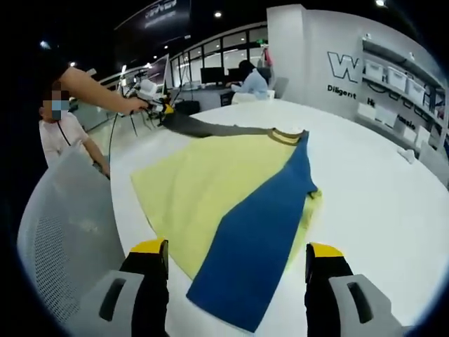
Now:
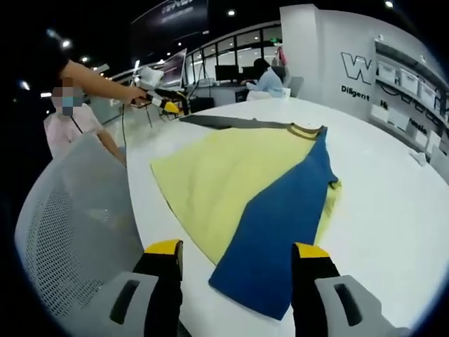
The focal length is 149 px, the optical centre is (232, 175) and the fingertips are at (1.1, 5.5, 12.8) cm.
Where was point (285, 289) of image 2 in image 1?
[260, 300]
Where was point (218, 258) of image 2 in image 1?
[194, 272]
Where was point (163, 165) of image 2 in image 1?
[144, 177]
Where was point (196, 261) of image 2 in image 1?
[174, 277]
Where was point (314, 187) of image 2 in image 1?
[292, 197]
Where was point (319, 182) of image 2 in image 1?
[297, 193]
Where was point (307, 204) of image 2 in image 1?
[283, 217]
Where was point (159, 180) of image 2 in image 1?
[139, 193]
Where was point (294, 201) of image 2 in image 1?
[270, 214]
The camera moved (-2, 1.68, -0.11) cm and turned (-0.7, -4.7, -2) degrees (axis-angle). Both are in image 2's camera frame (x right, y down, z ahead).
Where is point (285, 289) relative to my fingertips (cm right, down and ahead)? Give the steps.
Same point in image 1: (260, 300)
Lens distortion: too large to triangulate
Depth: about 11.2 cm
Right of the camera: about 5.3 cm
Down from the camera: about 11.5 cm
From the fingertips = (right, down, depth) - fingertips = (5.3, 11.5, 11.2) - (1.1, 5.5, 12.8) = (4.2, 6.0, -1.6) cm
Would closing now pinch that exact spot? no
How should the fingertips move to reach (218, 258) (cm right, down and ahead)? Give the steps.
Same point in image 1: (194, 272)
Lens distortion: too large to triangulate
Depth: about 15.2 cm
Right of the camera: about -1.6 cm
Down from the camera: about 9.4 cm
From the fingertips = (right, down, depth) - fingertips = (-1.6, 9.4, 15.2) - (1.1, 5.5, 12.8) = (-2.7, 3.9, 2.4) cm
Would closing now pinch that exact spot? no
